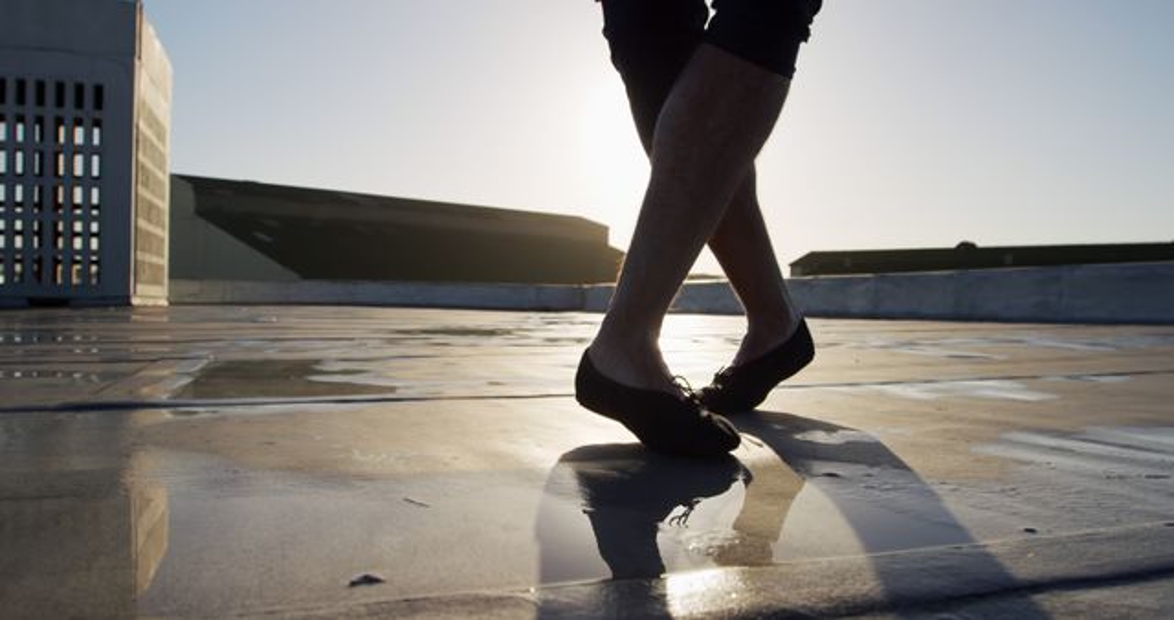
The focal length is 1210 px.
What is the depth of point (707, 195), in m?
1.44
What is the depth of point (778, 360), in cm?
169.8
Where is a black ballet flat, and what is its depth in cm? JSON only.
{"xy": [655, 415], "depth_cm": 139.4}
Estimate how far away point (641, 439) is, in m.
1.42
